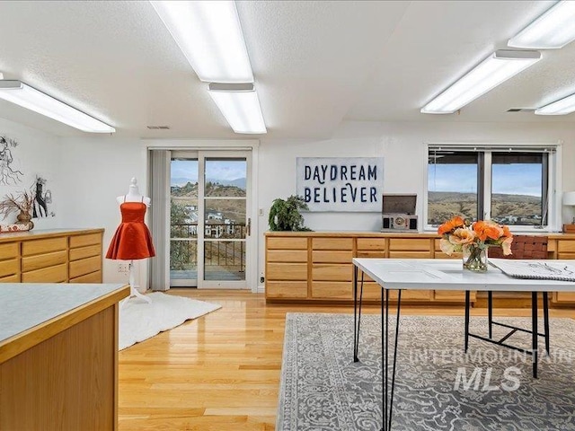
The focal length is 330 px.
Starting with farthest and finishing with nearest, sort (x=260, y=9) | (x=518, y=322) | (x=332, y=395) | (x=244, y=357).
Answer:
(x=518, y=322), (x=244, y=357), (x=332, y=395), (x=260, y=9)

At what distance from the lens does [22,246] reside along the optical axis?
11.2 feet

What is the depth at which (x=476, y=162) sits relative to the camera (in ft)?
15.6

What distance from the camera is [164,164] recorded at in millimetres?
5086

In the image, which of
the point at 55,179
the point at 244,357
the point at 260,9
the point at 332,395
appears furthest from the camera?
the point at 55,179

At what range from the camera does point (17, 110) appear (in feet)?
11.8

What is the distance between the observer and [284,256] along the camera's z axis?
165 inches

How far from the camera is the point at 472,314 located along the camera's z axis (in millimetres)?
3865

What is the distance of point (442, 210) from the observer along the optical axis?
4.77 metres

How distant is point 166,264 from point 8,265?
2.06 metres

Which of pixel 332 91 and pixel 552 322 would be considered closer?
pixel 332 91

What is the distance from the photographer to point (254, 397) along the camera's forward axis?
2068 mm

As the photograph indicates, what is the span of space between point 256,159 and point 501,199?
3.58 metres

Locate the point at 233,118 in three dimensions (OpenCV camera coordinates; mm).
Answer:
(-589, -1046, 3562)

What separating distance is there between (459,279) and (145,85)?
277 cm

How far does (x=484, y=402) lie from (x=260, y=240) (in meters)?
3.33

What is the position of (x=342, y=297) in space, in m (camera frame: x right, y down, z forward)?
(0.70, 1.04, 4.16)

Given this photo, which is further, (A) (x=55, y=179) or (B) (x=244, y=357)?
(A) (x=55, y=179)

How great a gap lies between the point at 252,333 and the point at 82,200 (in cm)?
345

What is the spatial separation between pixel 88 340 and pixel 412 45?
264 centimetres

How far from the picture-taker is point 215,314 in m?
3.77

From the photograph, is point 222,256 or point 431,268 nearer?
point 431,268

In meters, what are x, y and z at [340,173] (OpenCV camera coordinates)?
(0.75, -0.60, 4.72)
